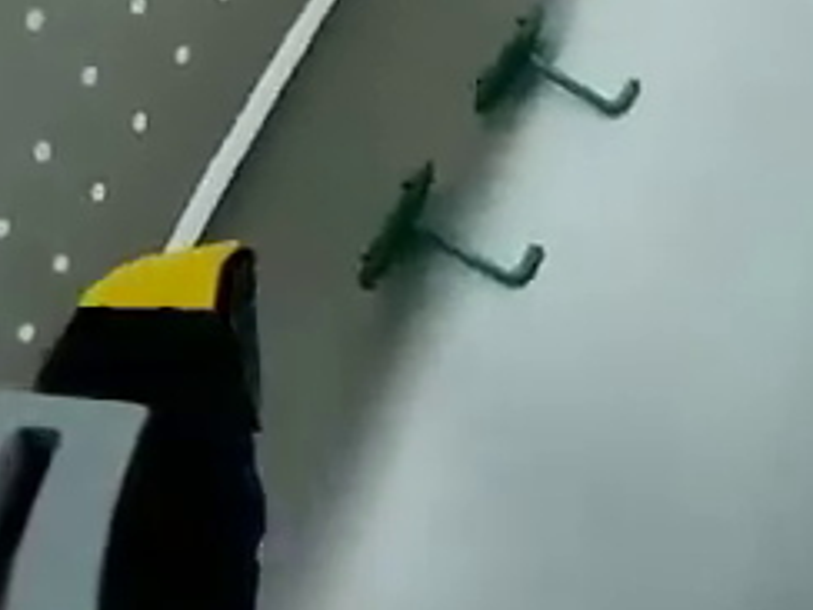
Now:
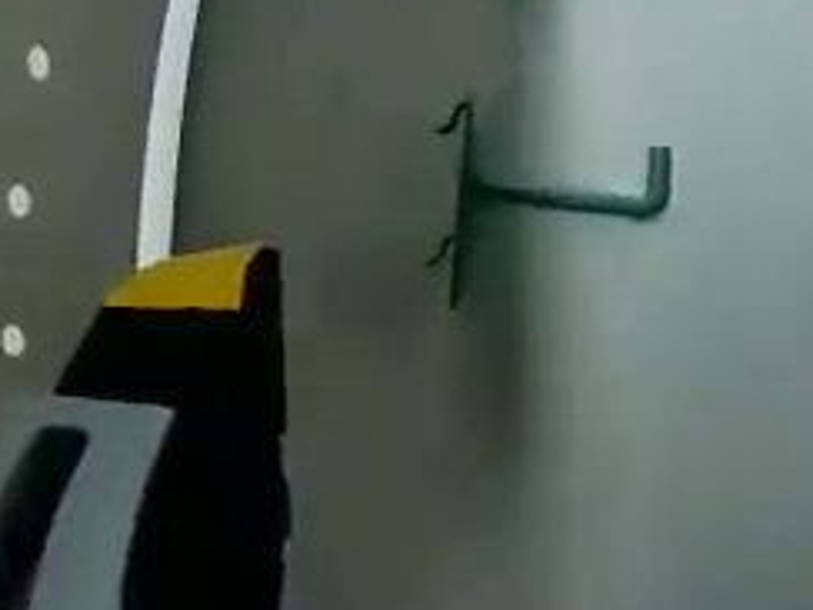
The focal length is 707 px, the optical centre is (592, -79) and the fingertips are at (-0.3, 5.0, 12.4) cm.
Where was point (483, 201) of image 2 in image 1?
[412, 235]
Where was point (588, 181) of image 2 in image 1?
[480, 248]
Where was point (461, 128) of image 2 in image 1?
[419, 187]
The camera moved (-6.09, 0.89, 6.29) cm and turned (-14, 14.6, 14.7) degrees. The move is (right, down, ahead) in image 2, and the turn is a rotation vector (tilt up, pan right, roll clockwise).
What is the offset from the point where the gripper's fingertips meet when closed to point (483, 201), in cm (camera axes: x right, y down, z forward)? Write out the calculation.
Match in image 1: (412, 235)
Lens distortion: large, but it mostly cancels out here
Corrected for the turn = (412, 235) rotated by (14, -14.6, -14.7) degrees = (297, 121)
Parallax in x = 297 − 483 = -186 px
Pixels from centre = 297 − 592 = -295 px
Depth = (focal length × move right − pixels from centre × move ahead) / parallax = (707 × (-6.09) − (-295) × 6.29) / (-186) = (-4305.63 − (-1855.55)) / (-186) = -2450.08 / (-186) = 13.2 cm
Right of the camera ≈ -2.2 cm
Down from the camera ≈ 5.6 cm
Offset = (right, down, depth) − fingertips = (-2.2, 5.6, 13.2) − (-0.3, 5.0, 12.4) = (-1.9, 0.6, 0.8) cm
Between the fingers? maybe
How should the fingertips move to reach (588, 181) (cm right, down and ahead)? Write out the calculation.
Match in image 1: (480, 248)
Lens distortion: large, but it mostly cancels out here
Corrected for the turn = (480, 248) rotated by (14, -14.6, -14.7) degrees = (369, 109)
Parallax in x = 369 − 588 = -219 px
Pixels from centre = 369 − 592 = -223 px
Depth = (focal length × move right − pixels from centre × move ahead) / parallax = (707 × (-6.09) − (-223) × 6.29) / (-219) = (-4305.63 − (-1402.67)) / (-219) = -2902.96 / (-219) = 13.3 cm
Right of the camera ≈ -0.1 cm
Down from the camera ≈ 5.1 cm
Offset = (right, down, depth) − fingertips = (-0.1, 5.1, 13.3) − (-0.3, 5.0, 12.4) = (0.2, 0.1, 0.9) cm
Between the fingers? maybe
